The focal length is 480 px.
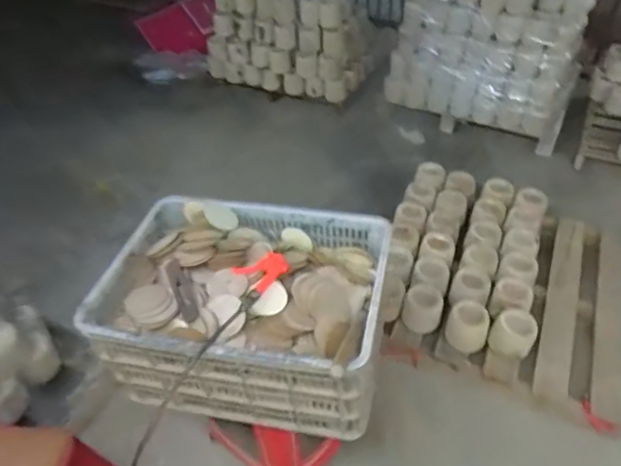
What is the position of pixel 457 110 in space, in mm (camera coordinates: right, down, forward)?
(764, -634, 2430)

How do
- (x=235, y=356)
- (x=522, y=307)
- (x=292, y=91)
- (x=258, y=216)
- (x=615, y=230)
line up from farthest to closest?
(x=292, y=91) → (x=615, y=230) → (x=522, y=307) → (x=258, y=216) → (x=235, y=356)

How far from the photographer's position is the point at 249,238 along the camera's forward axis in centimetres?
116.3

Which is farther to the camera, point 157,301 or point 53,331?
point 53,331

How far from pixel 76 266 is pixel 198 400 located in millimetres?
1359

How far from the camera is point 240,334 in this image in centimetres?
95.9

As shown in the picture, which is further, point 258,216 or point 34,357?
point 34,357

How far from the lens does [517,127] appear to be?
2297mm

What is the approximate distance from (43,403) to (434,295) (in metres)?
1.218

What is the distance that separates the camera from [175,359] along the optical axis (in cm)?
95.7

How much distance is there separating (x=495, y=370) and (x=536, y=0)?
1740 millimetres

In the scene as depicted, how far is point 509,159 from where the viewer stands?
232.7cm

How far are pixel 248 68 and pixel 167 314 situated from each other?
206.6 cm

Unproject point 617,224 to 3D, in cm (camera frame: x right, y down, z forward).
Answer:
(128.7, -3.7, 192.2)

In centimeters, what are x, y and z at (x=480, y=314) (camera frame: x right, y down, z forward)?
(54.2, 25.9, 148.5)

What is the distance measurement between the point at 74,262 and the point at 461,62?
2063 mm

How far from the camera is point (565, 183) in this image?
7.070ft

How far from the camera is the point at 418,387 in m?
1.542

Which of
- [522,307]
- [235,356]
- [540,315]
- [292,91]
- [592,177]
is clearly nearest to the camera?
[235,356]

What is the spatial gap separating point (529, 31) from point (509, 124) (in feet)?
1.425

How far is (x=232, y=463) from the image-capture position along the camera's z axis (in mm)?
1406

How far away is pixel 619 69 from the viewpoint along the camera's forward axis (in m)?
2.295

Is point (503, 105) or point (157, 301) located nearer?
point (157, 301)
